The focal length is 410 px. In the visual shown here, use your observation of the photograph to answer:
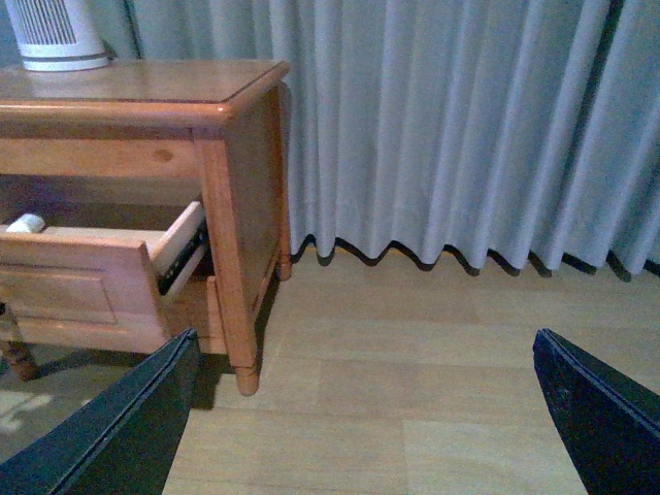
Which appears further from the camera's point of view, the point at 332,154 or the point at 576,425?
the point at 332,154

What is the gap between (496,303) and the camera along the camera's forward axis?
96.5 centimetres

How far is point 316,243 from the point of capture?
1091 millimetres

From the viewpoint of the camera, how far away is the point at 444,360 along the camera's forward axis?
81.5 centimetres

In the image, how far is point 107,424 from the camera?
68mm

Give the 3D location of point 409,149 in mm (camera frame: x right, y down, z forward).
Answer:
(186, -242, 960)

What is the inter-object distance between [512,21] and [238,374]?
2.773 ft

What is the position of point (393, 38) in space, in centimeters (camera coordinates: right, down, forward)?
(12.5, -42.2, 80.5)

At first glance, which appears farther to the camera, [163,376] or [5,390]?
[5,390]

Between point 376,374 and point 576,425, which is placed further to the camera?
point 376,374

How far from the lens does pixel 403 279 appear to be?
1.049 metres

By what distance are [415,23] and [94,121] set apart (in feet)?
2.084

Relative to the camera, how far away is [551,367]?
0.306 feet

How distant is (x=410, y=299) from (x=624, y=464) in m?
0.921

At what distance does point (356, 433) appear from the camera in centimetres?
67.8

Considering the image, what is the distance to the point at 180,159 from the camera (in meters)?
0.520

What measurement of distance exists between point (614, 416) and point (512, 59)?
2.983 ft
